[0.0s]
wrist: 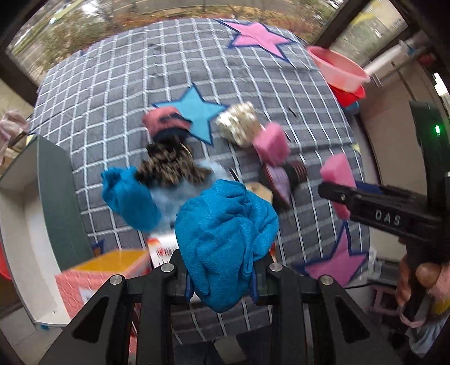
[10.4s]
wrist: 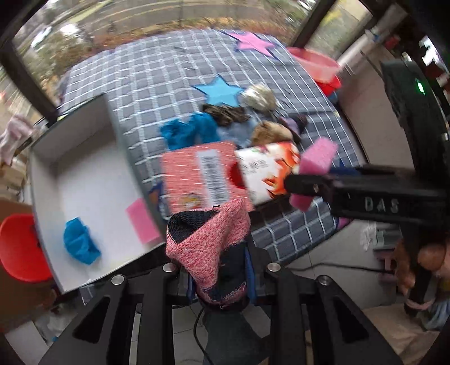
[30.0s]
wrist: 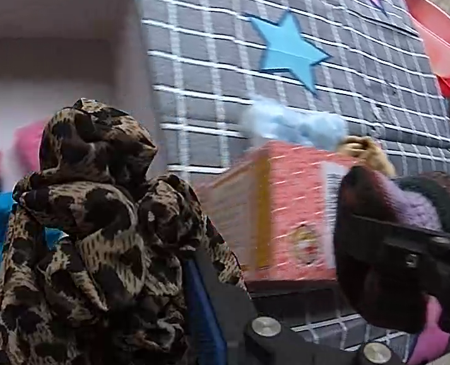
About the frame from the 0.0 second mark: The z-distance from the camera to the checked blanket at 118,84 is 254 mm.
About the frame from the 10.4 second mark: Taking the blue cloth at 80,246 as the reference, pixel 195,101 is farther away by 146 mm.
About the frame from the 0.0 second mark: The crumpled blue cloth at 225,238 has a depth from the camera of 72 mm.
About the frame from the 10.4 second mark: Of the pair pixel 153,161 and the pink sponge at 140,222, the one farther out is pixel 153,161.
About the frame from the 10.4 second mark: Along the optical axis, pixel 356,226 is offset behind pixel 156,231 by 775 mm.
